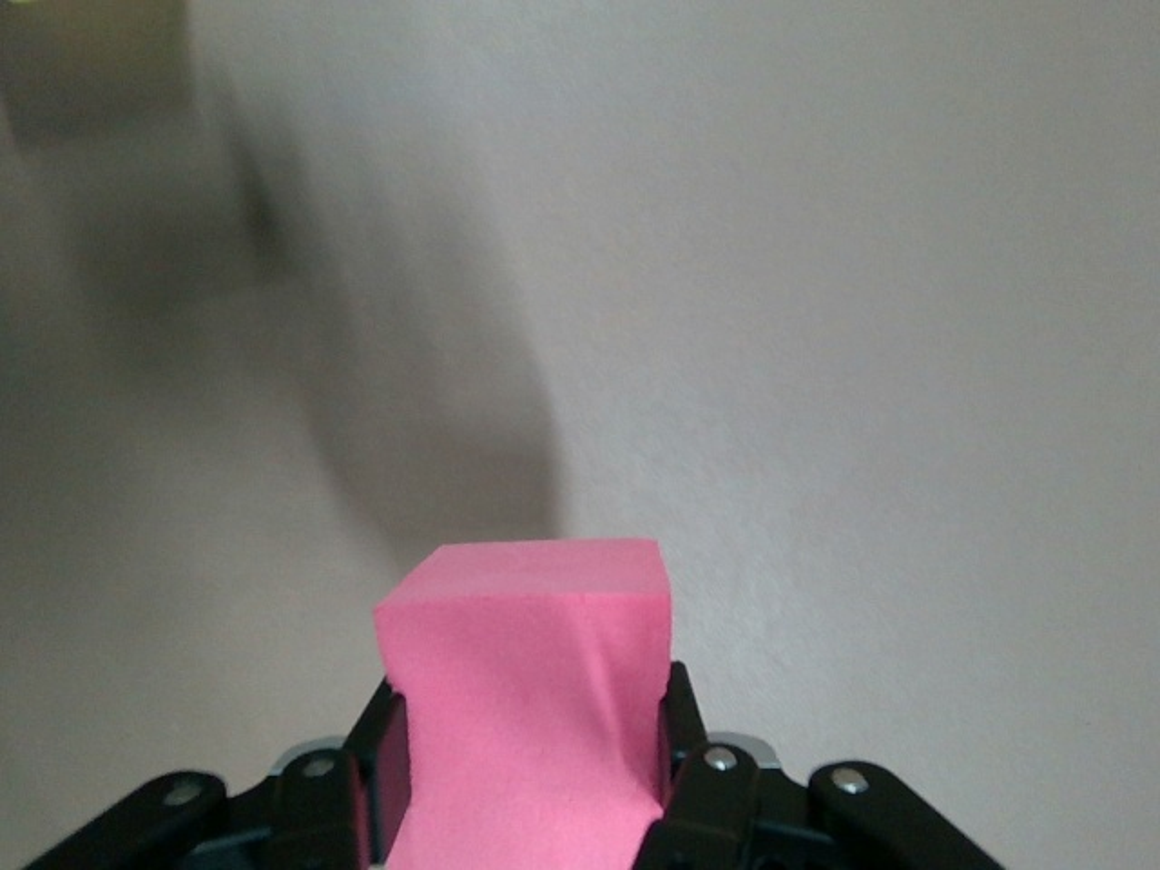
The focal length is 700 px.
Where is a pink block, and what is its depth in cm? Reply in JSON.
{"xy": [526, 651], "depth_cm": 13.9}
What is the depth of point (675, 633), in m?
0.28
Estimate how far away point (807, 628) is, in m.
0.28
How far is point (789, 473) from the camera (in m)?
0.27
